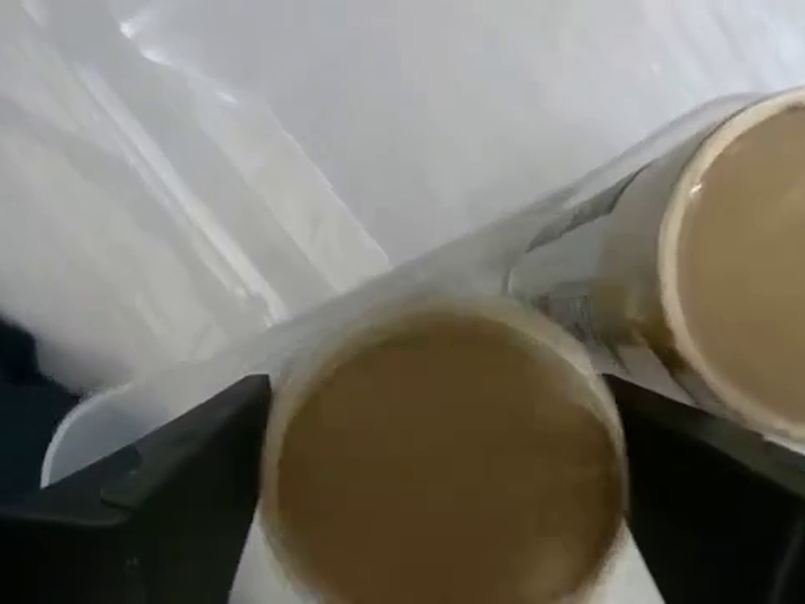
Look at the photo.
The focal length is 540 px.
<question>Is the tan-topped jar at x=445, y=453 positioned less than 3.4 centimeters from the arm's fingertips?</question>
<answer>yes</answer>
